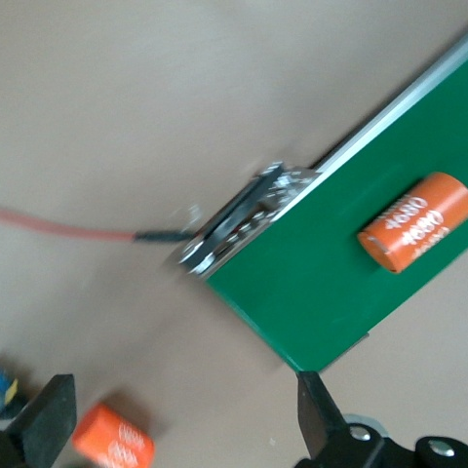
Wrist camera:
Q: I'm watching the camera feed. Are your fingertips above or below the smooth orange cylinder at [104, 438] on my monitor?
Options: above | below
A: above
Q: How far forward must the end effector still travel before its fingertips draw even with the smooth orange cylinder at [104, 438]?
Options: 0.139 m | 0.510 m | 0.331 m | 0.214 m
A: 0.214 m
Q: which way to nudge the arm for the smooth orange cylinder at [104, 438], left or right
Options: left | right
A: left
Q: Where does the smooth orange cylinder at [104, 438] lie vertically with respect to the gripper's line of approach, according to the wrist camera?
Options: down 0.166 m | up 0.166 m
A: down 0.166 m
